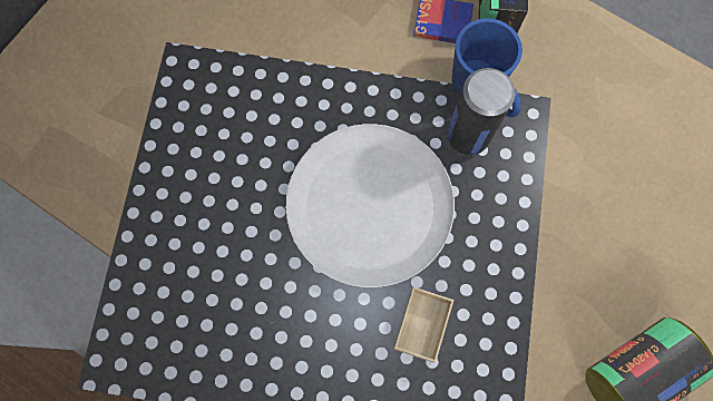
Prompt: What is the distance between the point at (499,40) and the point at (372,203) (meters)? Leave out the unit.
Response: 0.243

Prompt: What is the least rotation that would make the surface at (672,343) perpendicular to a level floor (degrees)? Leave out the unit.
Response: 60

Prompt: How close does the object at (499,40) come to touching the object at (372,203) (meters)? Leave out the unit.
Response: 0.082

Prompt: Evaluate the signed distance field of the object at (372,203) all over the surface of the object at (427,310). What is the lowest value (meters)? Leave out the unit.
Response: 0.011

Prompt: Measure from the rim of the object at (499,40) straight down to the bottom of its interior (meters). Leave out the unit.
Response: 0.080

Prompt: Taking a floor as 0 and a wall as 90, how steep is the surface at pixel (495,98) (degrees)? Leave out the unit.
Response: 0

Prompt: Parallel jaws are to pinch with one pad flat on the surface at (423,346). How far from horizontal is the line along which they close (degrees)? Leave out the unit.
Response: 90

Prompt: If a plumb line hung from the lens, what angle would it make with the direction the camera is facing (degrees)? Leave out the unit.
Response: 15

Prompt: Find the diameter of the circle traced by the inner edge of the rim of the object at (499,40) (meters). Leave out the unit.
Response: 0.066

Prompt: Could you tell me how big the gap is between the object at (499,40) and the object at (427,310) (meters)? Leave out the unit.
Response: 0.224

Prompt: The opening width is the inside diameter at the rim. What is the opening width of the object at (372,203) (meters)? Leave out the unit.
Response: 0.192

